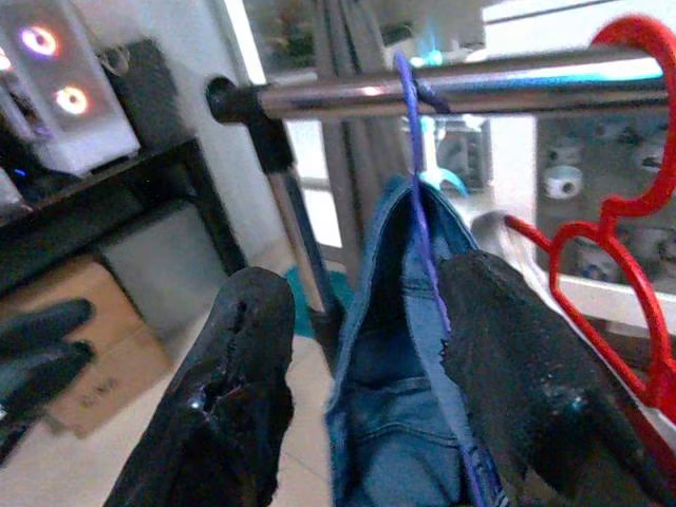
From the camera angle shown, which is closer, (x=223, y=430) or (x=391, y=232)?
(x=223, y=430)

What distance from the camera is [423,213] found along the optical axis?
7.71 inches

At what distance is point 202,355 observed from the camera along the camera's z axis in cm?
6.8

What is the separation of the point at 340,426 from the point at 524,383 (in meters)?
0.239

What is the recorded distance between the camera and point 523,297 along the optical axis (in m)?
0.076

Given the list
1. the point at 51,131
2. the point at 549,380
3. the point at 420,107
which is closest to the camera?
the point at 549,380

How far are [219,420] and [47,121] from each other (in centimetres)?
122.5

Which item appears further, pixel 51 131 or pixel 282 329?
pixel 51 131

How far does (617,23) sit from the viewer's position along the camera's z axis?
13.2 cm

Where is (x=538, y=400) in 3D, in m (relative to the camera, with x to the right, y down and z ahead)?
(0.028, 0.022, 0.060)

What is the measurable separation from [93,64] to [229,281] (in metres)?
1.243

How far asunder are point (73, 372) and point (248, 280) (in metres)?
0.209

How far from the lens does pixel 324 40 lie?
0.946 m

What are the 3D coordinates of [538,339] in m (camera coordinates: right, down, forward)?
(0.031, 0.014, 0.067)

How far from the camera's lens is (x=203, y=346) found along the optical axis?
7.0 centimetres

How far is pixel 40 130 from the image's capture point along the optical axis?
1050mm

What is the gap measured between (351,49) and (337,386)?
838mm

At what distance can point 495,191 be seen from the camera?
2.074ft

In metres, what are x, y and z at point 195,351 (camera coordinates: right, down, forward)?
(-0.024, 0.017, 0.071)

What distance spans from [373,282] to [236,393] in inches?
6.94

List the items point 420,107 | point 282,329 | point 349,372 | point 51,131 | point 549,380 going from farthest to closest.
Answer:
1. point 51,131
2. point 349,372
3. point 420,107
4. point 282,329
5. point 549,380

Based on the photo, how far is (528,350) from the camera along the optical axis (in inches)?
2.58

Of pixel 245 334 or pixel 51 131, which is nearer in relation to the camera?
pixel 245 334
